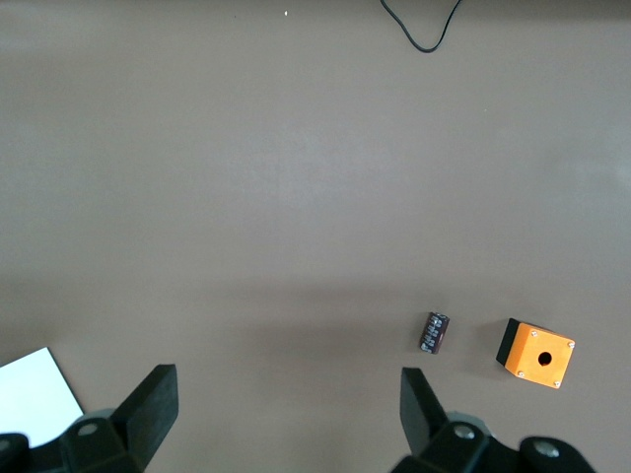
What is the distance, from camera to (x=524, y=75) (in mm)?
604

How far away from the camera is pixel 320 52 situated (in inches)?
23.63

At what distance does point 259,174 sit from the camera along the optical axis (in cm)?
61.2

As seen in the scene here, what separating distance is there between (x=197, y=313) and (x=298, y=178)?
27.6cm

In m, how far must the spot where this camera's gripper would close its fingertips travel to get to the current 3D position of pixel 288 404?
0.52

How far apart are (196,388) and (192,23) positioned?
593 millimetres

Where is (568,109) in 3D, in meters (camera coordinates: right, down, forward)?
(0.403, -0.206, 0.607)

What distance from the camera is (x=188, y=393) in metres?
0.64

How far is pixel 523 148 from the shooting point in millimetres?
611

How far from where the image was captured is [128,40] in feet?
1.96

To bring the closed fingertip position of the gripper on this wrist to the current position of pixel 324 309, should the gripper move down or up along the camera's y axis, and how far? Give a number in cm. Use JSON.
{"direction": "down", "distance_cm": 5.8}

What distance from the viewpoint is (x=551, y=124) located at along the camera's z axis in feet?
2.00

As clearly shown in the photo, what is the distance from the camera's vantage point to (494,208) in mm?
617

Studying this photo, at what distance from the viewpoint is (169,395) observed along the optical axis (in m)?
0.14

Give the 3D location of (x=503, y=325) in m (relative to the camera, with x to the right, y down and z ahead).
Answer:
(0.308, 0.146, 0.630)

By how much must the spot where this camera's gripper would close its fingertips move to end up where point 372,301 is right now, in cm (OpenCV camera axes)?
(10.0, 4.4, 46.2)

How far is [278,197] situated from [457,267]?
0.31 m

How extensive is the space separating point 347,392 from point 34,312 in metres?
0.54

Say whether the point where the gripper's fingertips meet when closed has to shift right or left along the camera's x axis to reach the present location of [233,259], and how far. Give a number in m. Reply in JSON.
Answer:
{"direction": "left", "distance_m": 0.127}

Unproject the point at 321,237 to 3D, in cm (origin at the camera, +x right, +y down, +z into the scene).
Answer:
(0.6, 0.0, 61.9)

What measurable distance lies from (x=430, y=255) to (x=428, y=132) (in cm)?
19.8

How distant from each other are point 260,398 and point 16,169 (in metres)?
0.55
